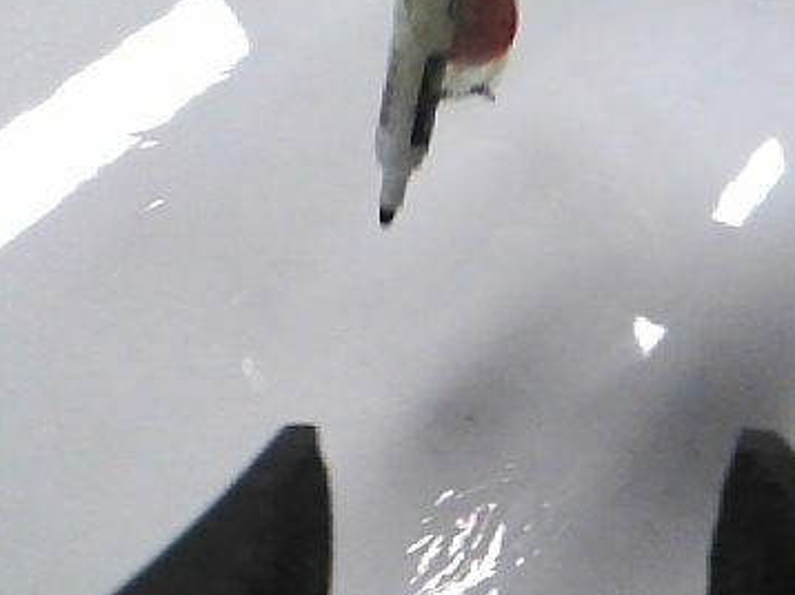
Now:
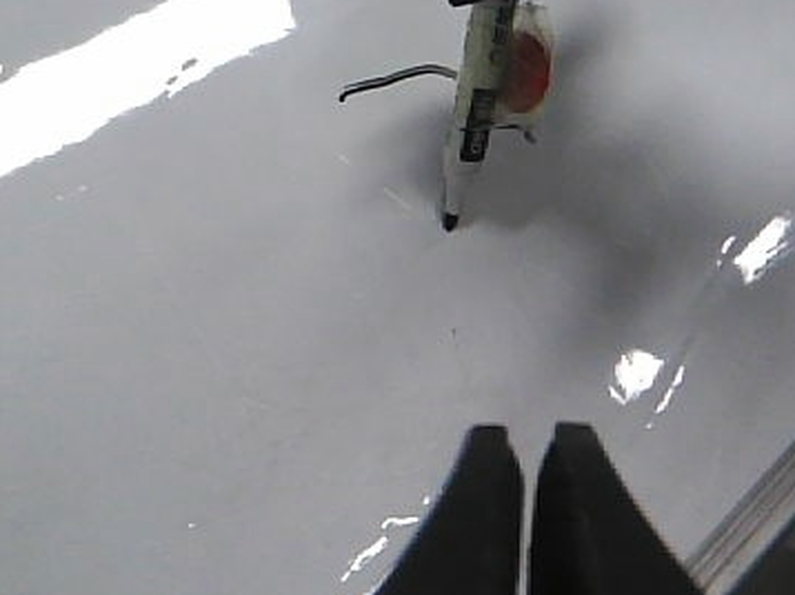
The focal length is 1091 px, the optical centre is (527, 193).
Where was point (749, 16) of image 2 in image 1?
[695, 26]
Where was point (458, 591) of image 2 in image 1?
on the gripper
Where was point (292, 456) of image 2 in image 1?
hidden
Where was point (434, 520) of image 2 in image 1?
on the gripper
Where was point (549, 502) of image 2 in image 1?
on the gripper
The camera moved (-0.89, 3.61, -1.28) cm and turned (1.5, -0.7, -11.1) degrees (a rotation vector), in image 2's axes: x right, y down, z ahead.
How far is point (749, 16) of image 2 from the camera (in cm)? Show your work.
Match in image 1: (695, 26)
Lens distortion: small
With the camera's turn undone = (695, 26) rotated by (-1.5, 0.7, 11.1) degrees = (734, 91)
Shift in y = 91 − 16 = 75 px
Pixels from centre = 91 − 193 = -102 px
Depth = (focal length × move down − pixels from centre × move ahead) ÷ shift = (1091 × 3.61 − (-102) × (-1.28)) ÷ 75 = (3938.51 − 130.56) ÷ 75 = 3807.95 ÷ 75 = 50.8 cm
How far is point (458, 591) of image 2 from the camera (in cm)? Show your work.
Match in image 1: it moves with the camera, so can't triangulate
Depth ≈ 8.0 cm
